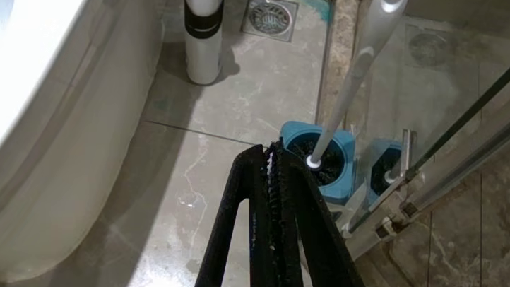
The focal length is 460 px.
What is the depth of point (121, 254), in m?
0.715
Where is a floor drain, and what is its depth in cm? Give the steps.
Pixel: (268, 19)
Endpoints: (246, 13), (293, 22)
Span in the image = √((293 - 246)² + (22 - 13)²) = 48 px
Physical span ≈ 9.7 cm
Distance = focal length × physical span / span in the image = 460 × 9.7 / 48 = 93.0 cm
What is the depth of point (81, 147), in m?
0.615
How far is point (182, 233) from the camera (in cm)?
73.2
